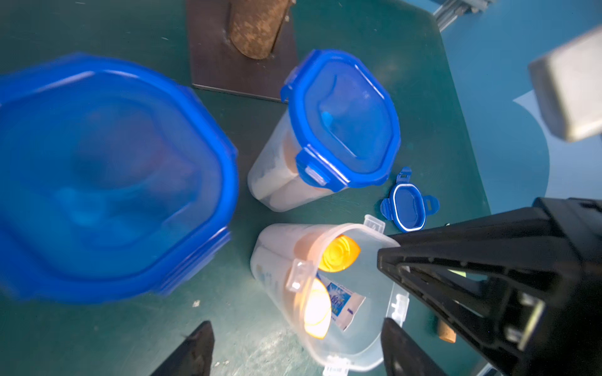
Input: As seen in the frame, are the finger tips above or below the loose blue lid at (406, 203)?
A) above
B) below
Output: B) below
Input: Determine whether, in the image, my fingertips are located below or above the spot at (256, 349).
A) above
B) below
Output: A) above
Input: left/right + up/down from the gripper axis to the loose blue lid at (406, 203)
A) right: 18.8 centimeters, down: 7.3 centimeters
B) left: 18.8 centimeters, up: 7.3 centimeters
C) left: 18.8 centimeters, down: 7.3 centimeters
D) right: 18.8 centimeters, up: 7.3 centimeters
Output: A) right: 18.8 centimeters, down: 7.3 centimeters
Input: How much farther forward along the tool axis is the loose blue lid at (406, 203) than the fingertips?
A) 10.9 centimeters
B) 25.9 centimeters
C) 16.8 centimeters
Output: B) 25.9 centimeters
